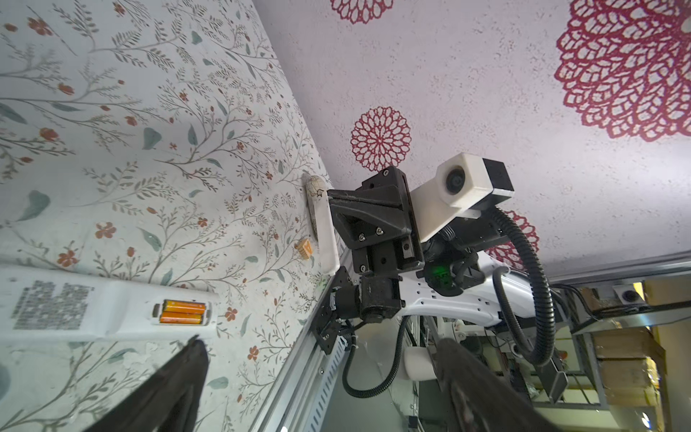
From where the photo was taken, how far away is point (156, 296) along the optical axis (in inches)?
9.80

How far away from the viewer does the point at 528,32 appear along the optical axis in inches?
19.99

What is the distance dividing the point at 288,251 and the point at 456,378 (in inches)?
15.80

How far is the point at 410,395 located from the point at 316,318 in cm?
54.0

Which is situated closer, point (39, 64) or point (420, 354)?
point (39, 64)

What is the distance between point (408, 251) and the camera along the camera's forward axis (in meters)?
0.232

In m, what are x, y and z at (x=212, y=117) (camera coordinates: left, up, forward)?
(0.186, 0.149, 0.401)

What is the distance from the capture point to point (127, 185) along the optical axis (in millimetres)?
269

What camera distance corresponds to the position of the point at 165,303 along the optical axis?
25.3 centimetres

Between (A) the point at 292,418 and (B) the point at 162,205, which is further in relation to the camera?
(A) the point at 292,418

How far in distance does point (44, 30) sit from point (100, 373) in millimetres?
321

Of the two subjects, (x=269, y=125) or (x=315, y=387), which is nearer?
(x=315, y=387)

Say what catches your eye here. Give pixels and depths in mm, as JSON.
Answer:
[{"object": "batteries", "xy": [183, 312], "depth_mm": 265}]

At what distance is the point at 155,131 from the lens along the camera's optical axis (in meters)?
0.312

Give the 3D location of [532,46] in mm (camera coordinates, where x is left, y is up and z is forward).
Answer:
(-443, 332, 513)

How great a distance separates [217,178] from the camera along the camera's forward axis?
37.3 centimetres

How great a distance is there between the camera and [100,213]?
0.242 meters

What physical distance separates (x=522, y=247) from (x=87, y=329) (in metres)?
0.358
